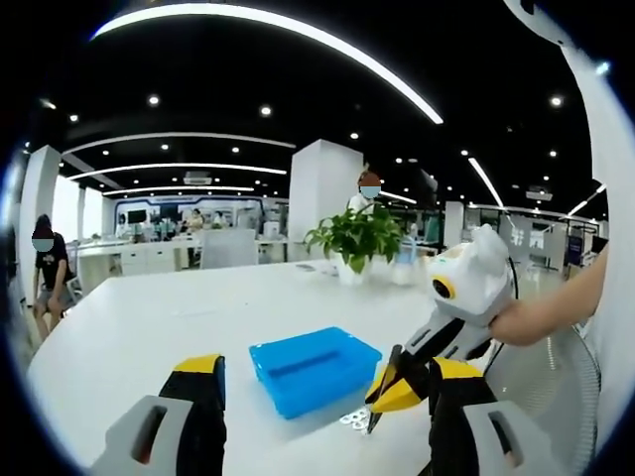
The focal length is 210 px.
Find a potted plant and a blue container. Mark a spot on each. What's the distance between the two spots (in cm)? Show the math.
Potted plant: at (353, 235), depth ≈ 75.1 cm
Blue container: at (308, 371), depth ≈ 31.1 cm
Gap across the image ≈ 29.7 cm
Depth gap = 75.1 - 31.1 = 44.0 cm
Total distance = √(gap across the image² + depth gap²) = √(29.7² + 44.0²) = 53.1 cm
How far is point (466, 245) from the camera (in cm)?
16.0
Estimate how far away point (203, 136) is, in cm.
268.5
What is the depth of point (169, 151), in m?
2.838
